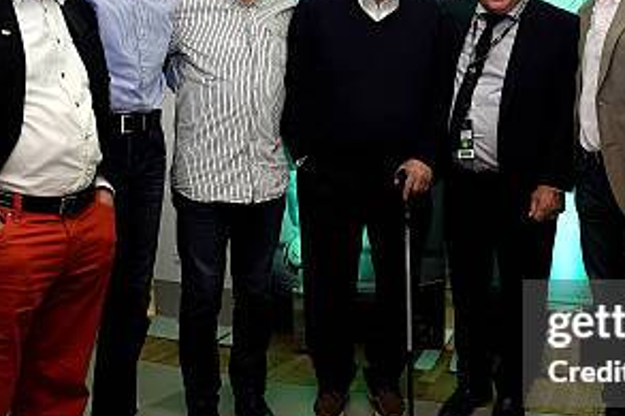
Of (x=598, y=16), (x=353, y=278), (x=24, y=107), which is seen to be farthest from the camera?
(x=353, y=278)

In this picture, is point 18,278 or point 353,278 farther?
point 353,278

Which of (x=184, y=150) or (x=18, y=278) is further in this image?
(x=184, y=150)

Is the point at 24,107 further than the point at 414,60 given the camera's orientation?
No

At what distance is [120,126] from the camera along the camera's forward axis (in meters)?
2.22

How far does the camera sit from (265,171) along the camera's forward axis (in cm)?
252

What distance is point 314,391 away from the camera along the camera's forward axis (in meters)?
3.15

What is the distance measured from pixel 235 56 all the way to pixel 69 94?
80 cm

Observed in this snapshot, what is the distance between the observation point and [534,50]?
2429 mm

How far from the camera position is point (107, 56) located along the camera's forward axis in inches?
86.9

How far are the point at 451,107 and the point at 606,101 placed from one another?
0.60m

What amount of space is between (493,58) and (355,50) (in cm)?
50

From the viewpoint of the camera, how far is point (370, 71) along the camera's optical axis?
251cm

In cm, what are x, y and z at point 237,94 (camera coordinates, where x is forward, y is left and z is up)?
(246, 24, 38)

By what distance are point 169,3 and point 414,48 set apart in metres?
0.83

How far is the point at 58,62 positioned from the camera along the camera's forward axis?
69.8 inches

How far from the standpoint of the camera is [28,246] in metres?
1.72

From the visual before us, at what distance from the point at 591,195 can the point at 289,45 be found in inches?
45.9

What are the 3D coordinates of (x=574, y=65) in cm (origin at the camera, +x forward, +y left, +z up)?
(242, -91, 50)

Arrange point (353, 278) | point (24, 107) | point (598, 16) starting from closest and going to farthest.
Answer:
point (24, 107) → point (598, 16) → point (353, 278)

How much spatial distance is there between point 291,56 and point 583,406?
180 centimetres

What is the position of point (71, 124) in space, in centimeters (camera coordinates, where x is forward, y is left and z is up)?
(176, 55, 19)

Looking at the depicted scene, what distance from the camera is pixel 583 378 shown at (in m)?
3.12
